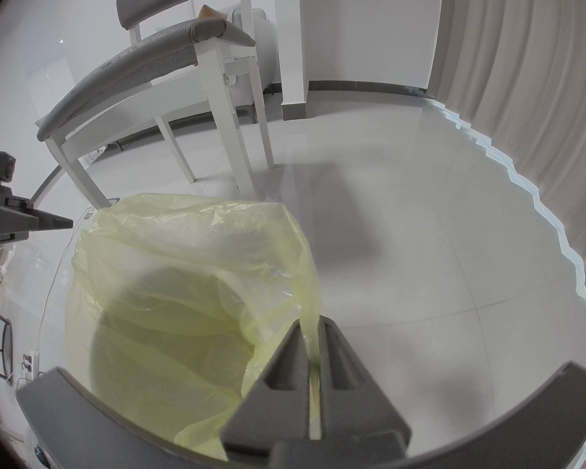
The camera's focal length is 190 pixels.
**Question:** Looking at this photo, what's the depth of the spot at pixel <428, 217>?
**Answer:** 18.2 inches.

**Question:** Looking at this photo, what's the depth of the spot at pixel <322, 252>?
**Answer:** 17.6 inches.

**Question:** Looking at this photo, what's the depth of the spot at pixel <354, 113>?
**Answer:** 38.1 inches.

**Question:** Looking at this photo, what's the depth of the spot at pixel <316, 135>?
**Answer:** 31.9 inches.

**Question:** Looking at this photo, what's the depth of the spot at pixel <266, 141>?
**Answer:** 23.5 inches.

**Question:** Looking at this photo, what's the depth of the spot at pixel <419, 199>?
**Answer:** 20.0 inches.

